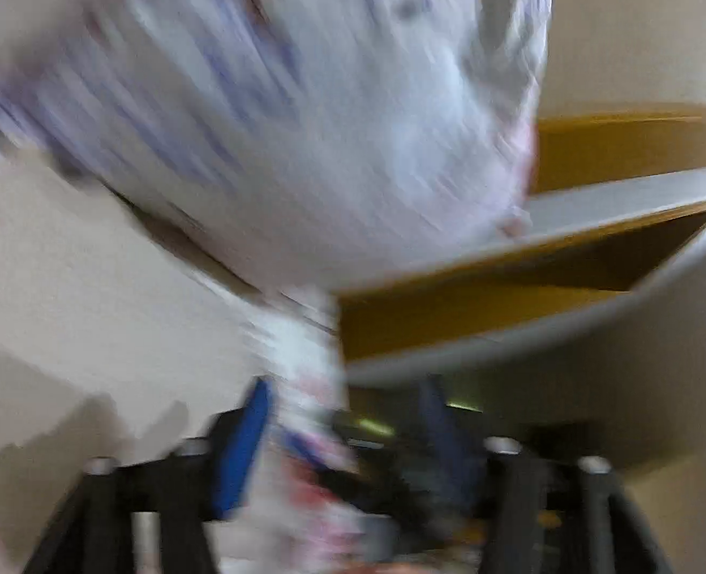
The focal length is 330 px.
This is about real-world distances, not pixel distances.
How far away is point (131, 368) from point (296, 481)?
0.709 ft

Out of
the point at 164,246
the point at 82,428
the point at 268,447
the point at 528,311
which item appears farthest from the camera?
the point at 528,311

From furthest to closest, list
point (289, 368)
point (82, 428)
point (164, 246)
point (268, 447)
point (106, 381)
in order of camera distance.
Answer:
point (289, 368) > point (268, 447) > point (164, 246) > point (106, 381) > point (82, 428)

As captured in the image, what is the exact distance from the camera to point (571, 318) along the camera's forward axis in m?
1.255

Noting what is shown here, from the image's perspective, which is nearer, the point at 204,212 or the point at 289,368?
the point at 204,212

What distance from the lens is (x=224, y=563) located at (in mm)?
161

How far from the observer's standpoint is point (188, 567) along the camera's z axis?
1.60 inches

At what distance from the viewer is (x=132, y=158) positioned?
0.438ft

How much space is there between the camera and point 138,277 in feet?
0.613

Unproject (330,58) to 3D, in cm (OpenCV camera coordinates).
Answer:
(-0.9, -9.9, 11.8)

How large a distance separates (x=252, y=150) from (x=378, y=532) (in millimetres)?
291

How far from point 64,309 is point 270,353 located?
0.224 metres

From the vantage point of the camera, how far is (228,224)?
0.650ft

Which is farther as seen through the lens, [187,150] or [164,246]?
[164,246]

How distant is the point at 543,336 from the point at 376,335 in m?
0.819

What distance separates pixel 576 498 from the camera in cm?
5.7

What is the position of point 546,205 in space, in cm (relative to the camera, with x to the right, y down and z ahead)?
(43.6, -18.8, 63.8)

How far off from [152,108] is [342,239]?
0.149 meters

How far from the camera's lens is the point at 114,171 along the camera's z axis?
5.39 inches

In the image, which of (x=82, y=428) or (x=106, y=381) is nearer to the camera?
(x=82, y=428)

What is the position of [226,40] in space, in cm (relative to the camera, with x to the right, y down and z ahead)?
(-5.0, -10.1, 9.9)

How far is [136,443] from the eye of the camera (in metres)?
0.146

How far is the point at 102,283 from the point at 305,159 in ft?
0.458
